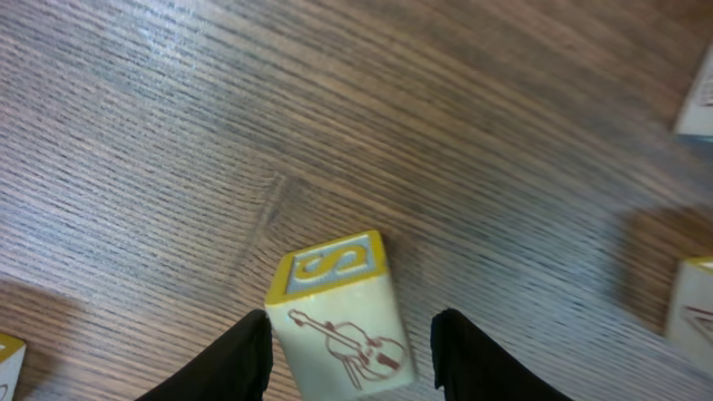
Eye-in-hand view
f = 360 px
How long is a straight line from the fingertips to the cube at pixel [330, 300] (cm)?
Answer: approximately 1.9 centimetres
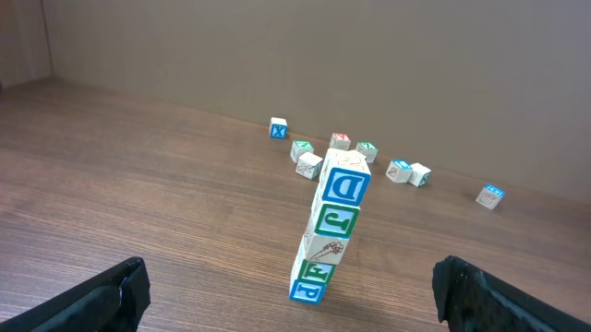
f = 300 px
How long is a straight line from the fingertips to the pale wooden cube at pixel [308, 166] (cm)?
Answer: approximately 37.8 centimetres
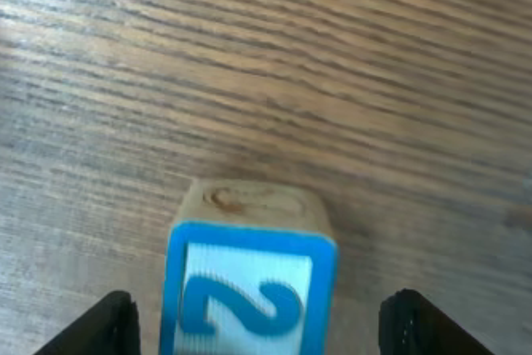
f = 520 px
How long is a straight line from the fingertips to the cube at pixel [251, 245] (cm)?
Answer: approximately 1.7 centimetres
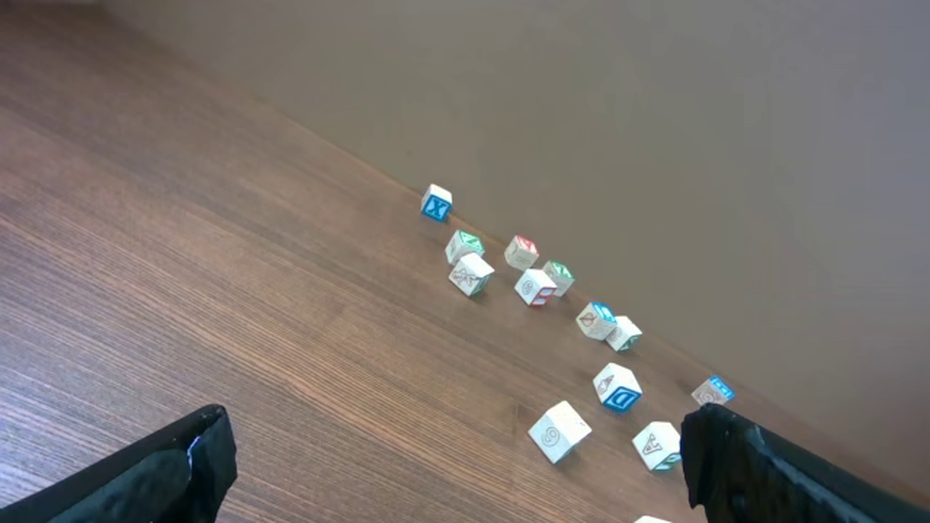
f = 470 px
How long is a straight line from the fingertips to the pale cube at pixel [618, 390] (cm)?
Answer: approximately 39.1 centimetres
